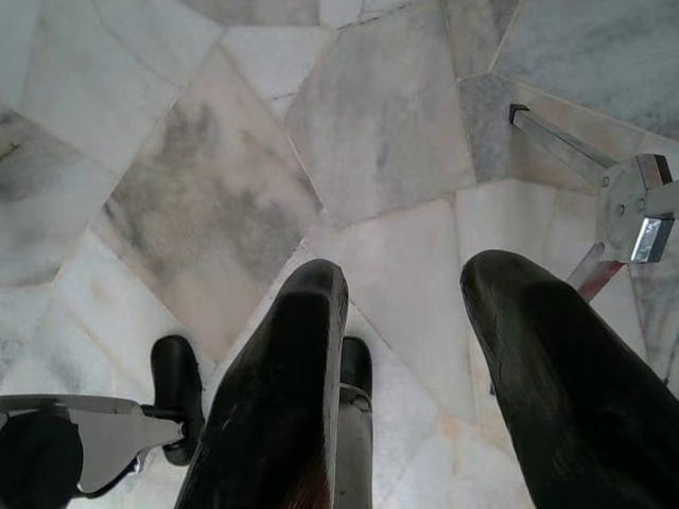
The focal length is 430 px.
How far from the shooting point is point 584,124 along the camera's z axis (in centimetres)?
65.1

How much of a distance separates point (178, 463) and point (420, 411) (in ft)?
1.191

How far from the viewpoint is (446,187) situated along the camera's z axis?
66.0 centimetres

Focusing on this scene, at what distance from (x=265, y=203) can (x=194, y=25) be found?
0.325 m

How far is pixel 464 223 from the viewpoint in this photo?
2.151ft

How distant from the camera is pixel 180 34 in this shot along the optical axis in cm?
71.5

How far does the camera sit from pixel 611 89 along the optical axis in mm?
652

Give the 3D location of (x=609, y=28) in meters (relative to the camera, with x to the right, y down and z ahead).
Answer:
(0.410, -0.340, 0.658)

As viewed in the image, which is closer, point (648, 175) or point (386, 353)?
point (648, 175)

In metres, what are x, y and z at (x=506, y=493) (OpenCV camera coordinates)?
(0.242, 0.355, 0.628)

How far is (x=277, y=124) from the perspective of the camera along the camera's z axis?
2.260 feet

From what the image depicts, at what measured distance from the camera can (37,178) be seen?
0.723 m

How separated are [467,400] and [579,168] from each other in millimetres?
370

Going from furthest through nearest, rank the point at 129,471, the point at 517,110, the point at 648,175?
the point at 517,110 > the point at 129,471 > the point at 648,175

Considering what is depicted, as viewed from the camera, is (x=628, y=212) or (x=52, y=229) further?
(x=52, y=229)

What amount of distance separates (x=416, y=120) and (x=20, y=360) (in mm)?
746

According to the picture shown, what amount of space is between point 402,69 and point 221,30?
1.006ft

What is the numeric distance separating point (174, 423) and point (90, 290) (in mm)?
282

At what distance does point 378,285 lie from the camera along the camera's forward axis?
660mm

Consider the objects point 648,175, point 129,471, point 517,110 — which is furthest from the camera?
point 517,110

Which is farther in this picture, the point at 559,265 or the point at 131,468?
the point at 559,265

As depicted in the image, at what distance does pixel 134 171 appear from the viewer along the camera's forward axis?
707mm

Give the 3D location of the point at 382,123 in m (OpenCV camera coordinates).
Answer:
(0.065, -0.198, 0.674)
